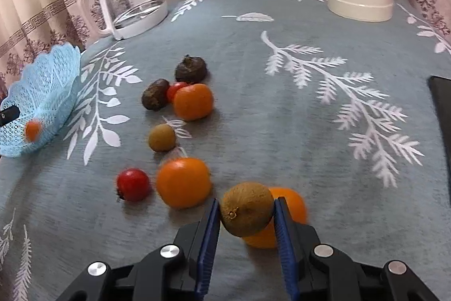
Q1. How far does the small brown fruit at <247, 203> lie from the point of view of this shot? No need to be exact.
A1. 11 centimeters

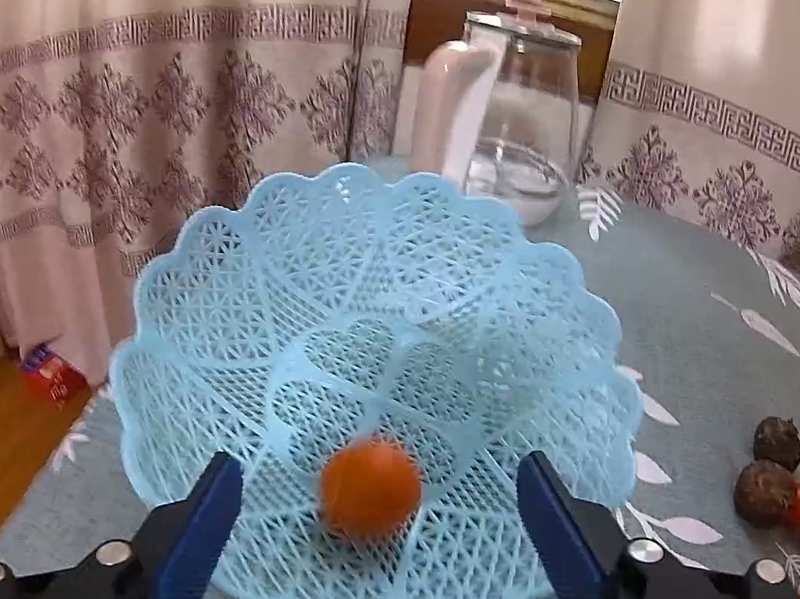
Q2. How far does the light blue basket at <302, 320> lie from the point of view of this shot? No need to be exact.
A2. 26 centimeters

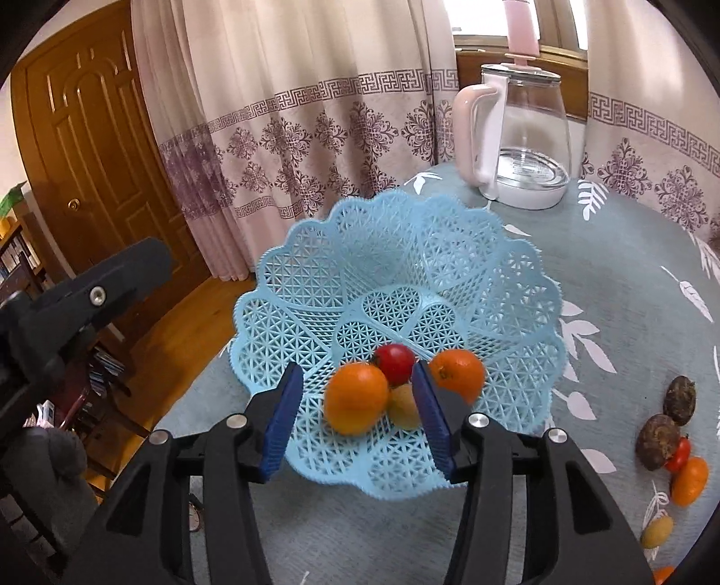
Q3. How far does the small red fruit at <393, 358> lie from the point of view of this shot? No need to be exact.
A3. 17 centimeters

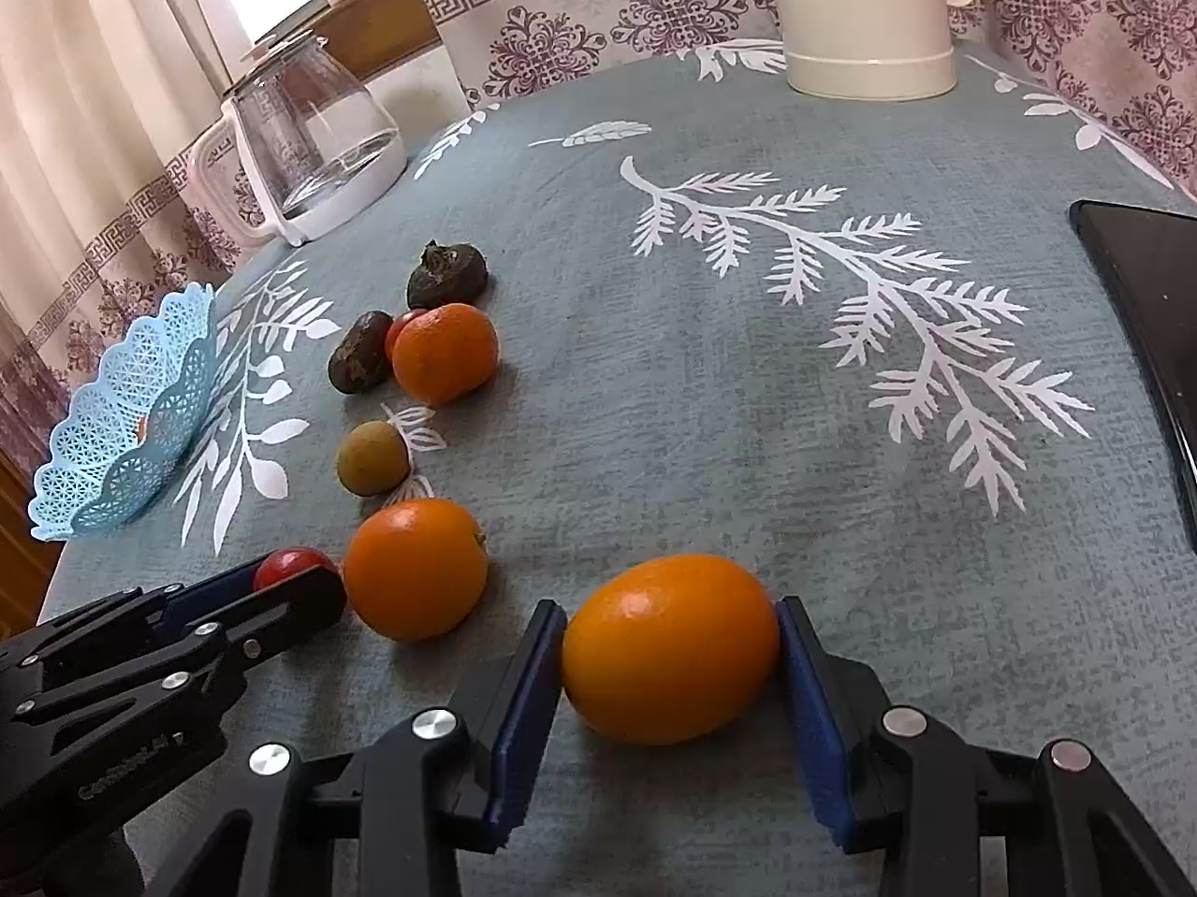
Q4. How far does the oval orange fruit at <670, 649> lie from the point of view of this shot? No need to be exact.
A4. 10 centimeters

